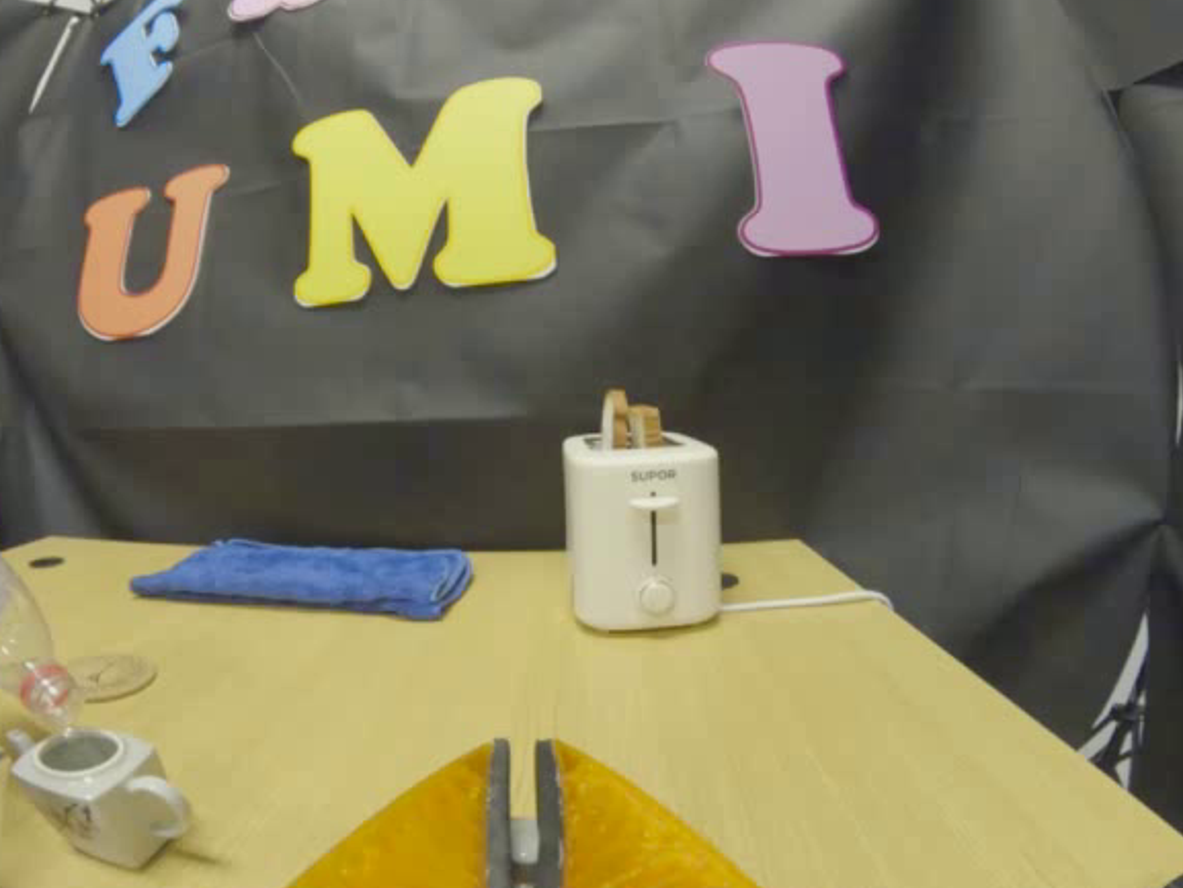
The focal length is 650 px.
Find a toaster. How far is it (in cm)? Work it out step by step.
Pixel: (642, 530)
Edge pixels: (566, 533), (718, 528)
Apparent size = √((718 - 566)² + (533 - 528)²) = 152 px
Real size ≈ 12.4 cm
Depth = focal length · real size / apparent size = 650 · 12.4 / 152 = 53.0 cm
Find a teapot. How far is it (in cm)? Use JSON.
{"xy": [97, 792], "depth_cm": 18.7}
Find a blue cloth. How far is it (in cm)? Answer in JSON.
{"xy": [302, 577], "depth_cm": 63.0}
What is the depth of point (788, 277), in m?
0.645
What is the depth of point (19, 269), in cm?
89.5
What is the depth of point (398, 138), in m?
0.774
